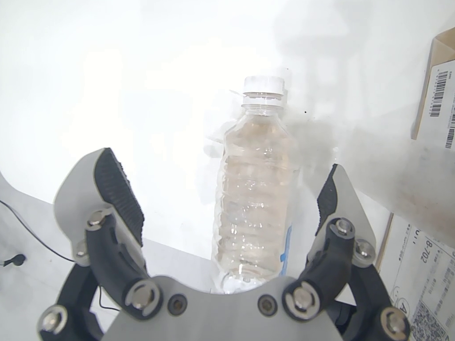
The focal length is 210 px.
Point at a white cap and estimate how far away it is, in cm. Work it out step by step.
Pixel: (264, 84)
Endpoints: (244, 84), (283, 86)
Size in the image = sqrt((283 - 244)^2 + (86 - 84)^2) = 39 px
Physical size ≈ 2.9 cm
Distance from the camera = focal length * physical size / size in the image = 210 * 2.9 / 39 = 15.6 cm
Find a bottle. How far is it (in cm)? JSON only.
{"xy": [258, 167], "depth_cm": 15.2}
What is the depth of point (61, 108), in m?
0.228
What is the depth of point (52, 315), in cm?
6.0
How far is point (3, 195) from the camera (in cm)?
107.9
